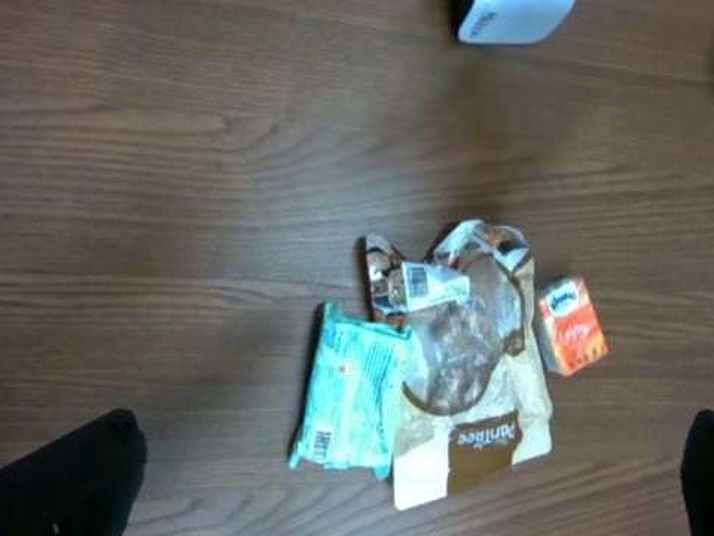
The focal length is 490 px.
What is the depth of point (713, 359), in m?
0.491
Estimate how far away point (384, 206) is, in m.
0.396
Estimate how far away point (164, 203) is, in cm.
35.0
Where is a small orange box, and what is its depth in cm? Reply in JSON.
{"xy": [568, 325], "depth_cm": 41.3}
